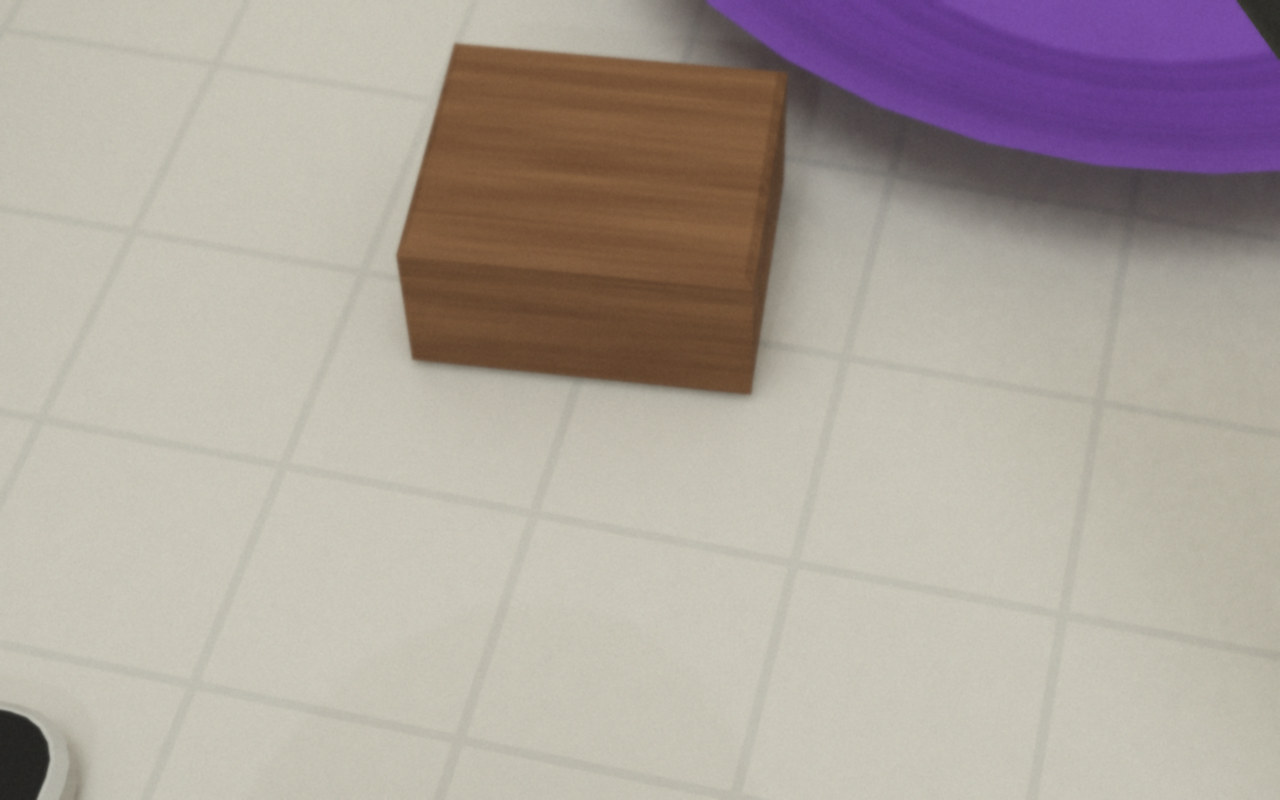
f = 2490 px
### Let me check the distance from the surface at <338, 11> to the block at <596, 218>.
8.4 cm

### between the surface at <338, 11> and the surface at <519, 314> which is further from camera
The surface at <338, 11>

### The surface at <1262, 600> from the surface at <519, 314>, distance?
10.6 cm

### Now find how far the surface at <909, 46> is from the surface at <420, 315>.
8.7 cm

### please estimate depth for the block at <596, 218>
33.7 cm

